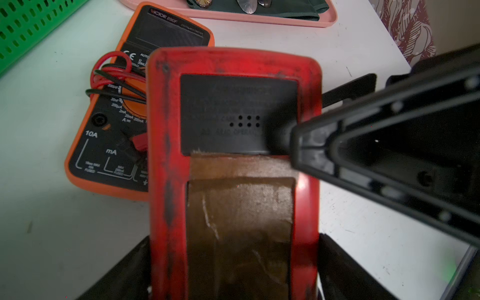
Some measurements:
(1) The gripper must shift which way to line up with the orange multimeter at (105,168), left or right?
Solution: left
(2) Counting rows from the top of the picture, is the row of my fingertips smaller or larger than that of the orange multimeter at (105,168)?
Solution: larger
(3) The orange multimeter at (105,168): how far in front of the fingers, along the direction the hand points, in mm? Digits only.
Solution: 39
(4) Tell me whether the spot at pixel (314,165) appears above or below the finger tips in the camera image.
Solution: above
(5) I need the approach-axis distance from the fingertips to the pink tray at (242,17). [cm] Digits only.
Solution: 24.6
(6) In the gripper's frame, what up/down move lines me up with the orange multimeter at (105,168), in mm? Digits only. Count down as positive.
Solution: -20
